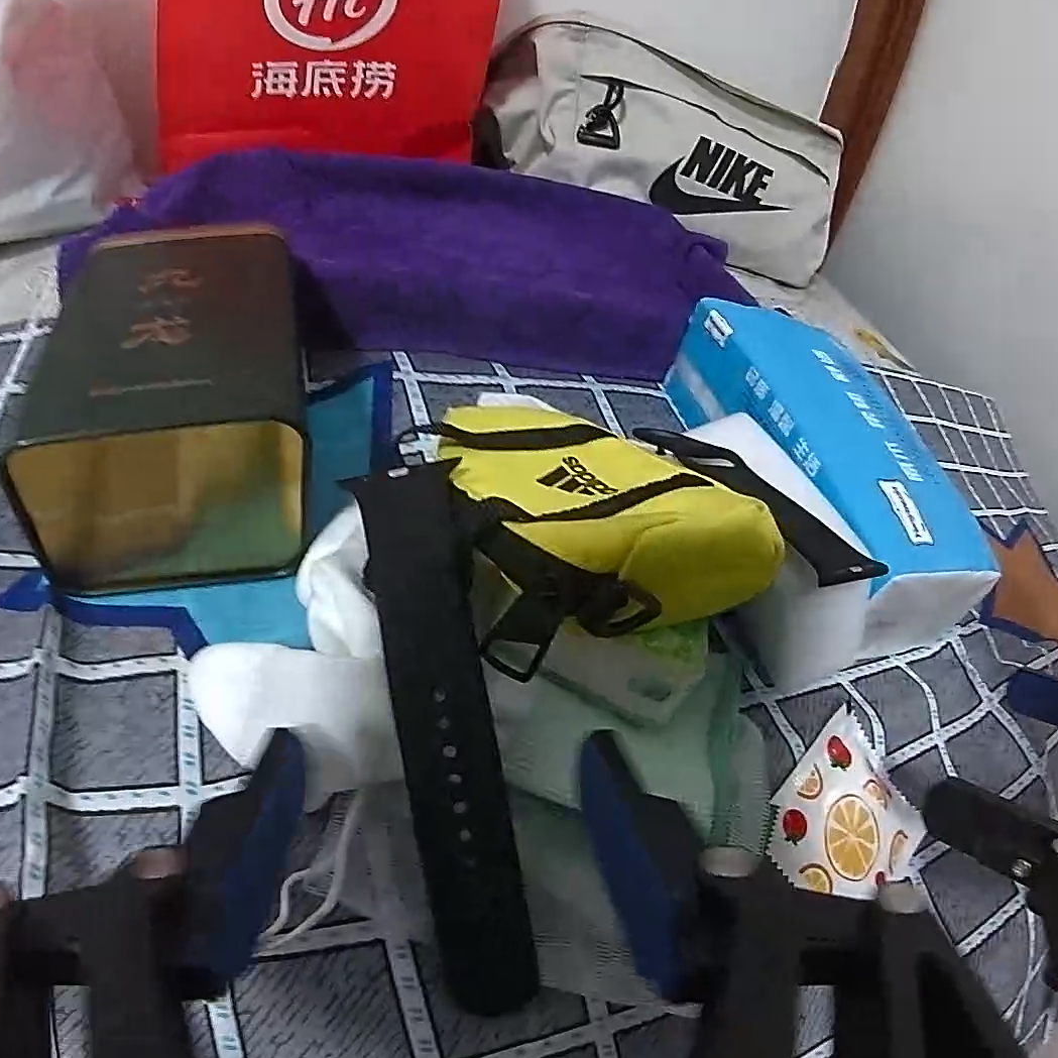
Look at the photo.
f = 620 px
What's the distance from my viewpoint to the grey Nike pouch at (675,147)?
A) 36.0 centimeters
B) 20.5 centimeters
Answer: A
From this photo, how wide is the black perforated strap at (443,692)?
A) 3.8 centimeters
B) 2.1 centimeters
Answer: B
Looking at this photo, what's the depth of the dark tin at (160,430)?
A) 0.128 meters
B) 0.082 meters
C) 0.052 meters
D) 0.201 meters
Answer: A
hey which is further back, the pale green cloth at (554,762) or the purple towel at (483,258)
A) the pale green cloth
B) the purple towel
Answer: B
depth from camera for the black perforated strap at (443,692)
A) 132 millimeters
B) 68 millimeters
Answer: A
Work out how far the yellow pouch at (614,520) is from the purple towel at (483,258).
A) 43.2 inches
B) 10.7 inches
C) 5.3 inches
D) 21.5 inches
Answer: B
